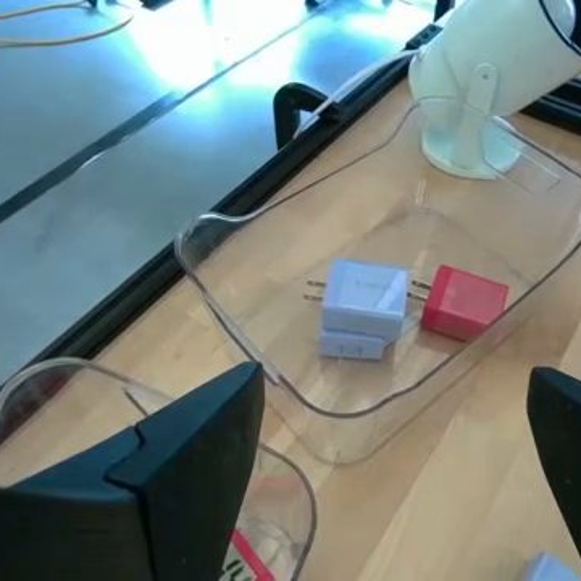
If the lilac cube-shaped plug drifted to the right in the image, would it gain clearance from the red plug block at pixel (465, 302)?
No.

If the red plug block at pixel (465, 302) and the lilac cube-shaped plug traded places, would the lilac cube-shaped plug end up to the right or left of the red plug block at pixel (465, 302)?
Right.

